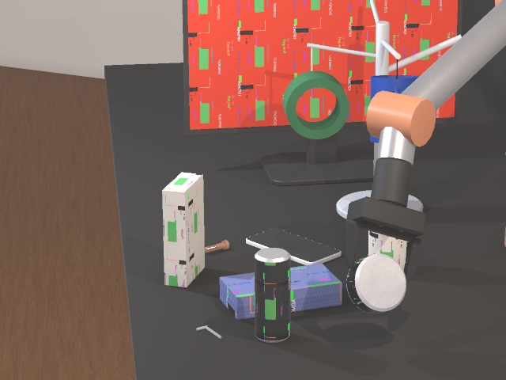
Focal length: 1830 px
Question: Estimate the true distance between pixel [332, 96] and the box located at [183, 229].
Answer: roughly 63 centimetres

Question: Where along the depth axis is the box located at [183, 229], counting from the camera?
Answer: roughly 289 centimetres

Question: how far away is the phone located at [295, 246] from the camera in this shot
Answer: roughly 307 centimetres

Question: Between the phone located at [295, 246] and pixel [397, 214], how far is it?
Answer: roughly 41 centimetres

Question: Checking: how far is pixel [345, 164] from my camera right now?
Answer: roughly 347 centimetres

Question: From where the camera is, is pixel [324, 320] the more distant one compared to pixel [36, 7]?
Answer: no

